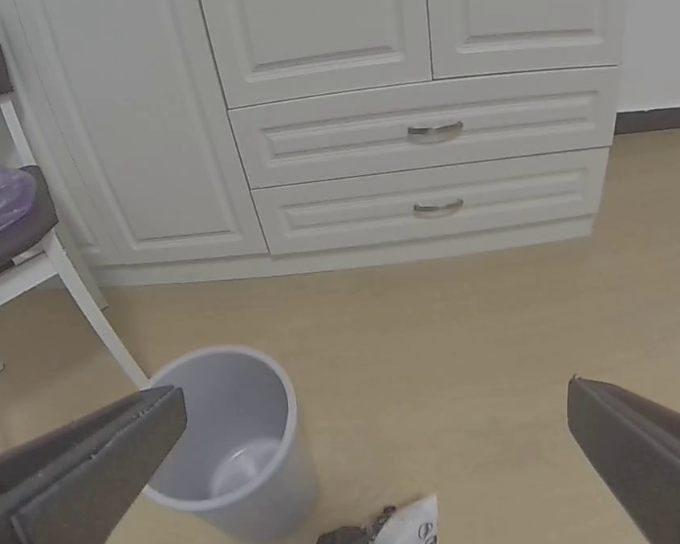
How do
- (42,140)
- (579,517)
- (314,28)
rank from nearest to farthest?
(579,517), (314,28), (42,140)

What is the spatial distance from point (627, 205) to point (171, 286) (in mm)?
1282

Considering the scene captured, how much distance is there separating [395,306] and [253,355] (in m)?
0.424

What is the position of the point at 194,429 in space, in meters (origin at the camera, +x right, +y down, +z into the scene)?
(-0.223, 0.249, 0.630)

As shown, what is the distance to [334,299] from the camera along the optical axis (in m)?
0.966

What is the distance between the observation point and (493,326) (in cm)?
82.7

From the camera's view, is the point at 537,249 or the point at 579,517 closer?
the point at 579,517

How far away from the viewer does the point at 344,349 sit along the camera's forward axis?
0.855 metres

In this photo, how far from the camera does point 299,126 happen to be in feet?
2.511

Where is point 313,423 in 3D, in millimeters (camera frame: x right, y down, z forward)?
(-48, 271, 744)

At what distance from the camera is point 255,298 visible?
101.3 centimetres

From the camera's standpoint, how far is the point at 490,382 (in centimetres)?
73.5

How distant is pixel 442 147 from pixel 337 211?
26.6 cm

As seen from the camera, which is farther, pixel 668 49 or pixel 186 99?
pixel 668 49

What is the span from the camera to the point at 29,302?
1106mm

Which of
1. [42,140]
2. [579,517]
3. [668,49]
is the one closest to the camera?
[579,517]

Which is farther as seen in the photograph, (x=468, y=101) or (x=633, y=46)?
(x=633, y=46)

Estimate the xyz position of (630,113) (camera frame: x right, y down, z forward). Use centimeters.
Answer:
(106.9, -53.9, 123.5)

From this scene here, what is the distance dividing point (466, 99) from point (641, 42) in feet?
3.184

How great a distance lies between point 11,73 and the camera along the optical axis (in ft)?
2.255

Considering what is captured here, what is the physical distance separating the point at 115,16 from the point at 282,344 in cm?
72.9

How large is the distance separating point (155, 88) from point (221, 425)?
0.620 meters

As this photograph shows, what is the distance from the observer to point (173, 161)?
82.9 centimetres
